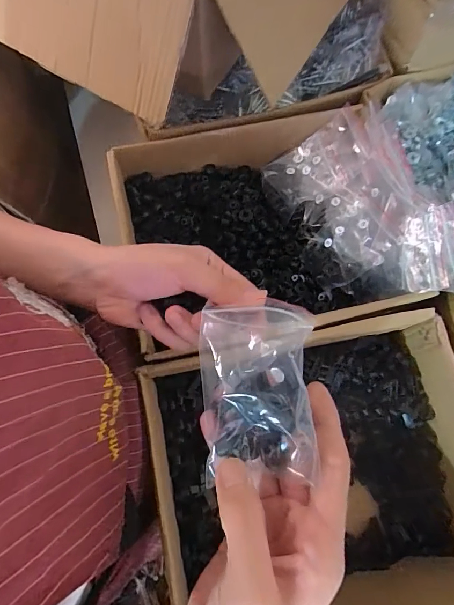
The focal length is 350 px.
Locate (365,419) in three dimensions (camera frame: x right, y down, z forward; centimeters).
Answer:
(16.3, 13.7, 41.2)

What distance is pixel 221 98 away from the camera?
1.518ft

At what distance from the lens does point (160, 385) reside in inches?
14.98

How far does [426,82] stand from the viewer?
448 millimetres

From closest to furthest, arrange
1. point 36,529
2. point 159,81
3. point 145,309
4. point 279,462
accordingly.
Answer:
point 36,529 → point 279,462 → point 145,309 → point 159,81

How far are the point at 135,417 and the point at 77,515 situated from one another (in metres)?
0.114

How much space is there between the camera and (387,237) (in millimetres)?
384

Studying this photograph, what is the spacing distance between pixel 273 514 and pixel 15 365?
16.7 centimetres

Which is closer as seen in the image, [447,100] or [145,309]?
[145,309]

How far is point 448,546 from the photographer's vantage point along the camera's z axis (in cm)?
36.9

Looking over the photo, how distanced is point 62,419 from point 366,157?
0.393m

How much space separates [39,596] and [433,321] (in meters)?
0.375

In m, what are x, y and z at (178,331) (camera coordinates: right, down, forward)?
(-0.035, 0.021, 0.255)

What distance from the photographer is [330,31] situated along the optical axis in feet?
1.562

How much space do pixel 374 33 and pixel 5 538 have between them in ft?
2.012

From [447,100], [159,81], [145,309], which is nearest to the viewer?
[145,309]

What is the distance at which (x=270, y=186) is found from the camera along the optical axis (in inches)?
17.96

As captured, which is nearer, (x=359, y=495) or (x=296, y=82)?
(x=359, y=495)

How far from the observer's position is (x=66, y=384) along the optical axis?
21.2 centimetres

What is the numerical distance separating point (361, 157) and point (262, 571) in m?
0.400

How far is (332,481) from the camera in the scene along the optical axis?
0.194 meters

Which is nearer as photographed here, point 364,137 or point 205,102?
point 364,137

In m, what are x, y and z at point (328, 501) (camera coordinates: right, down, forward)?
(0.055, 0.107, 0.189)
